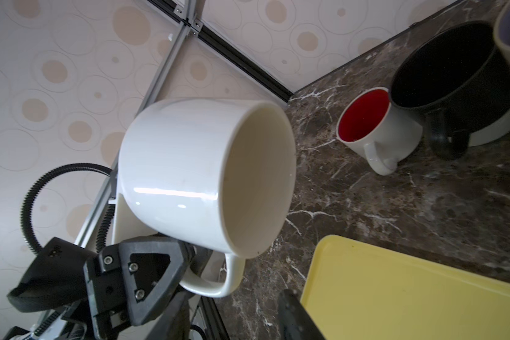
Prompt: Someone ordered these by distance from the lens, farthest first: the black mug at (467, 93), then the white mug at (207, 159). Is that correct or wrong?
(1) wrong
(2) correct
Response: (2) correct

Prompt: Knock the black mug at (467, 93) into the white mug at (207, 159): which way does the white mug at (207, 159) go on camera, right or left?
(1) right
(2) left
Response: (2) left

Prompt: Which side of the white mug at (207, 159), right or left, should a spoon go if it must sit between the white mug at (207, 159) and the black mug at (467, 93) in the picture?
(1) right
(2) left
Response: (1) right

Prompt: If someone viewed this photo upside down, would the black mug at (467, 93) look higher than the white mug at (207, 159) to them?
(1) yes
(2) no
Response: (2) no

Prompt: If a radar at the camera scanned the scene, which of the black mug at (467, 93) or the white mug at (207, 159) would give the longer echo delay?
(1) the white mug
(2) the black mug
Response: (2) the black mug

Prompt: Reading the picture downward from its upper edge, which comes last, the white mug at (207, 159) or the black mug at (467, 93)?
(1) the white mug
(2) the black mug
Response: (1) the white mug

